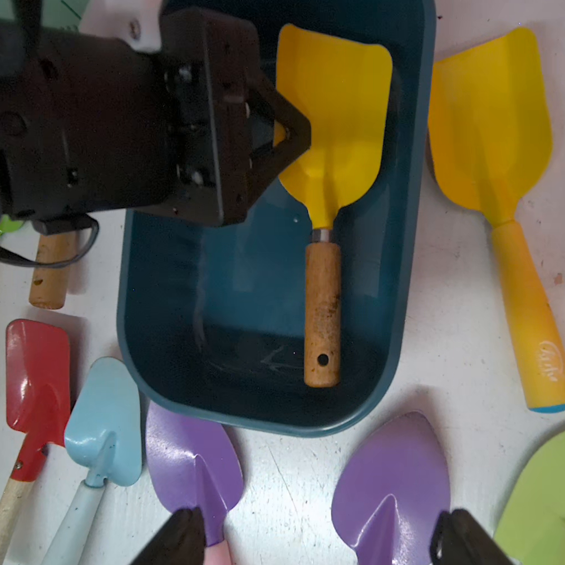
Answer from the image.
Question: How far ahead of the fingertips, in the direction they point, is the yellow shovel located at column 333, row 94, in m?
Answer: Around 0.199 m

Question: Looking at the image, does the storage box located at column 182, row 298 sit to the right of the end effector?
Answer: No

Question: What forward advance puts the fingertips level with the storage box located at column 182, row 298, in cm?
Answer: Around 18.9 cm

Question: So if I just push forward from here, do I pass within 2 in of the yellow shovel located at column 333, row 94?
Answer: No

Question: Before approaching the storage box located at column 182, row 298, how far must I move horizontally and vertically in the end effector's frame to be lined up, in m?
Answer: Left 0.110 m, then down 0.022 m

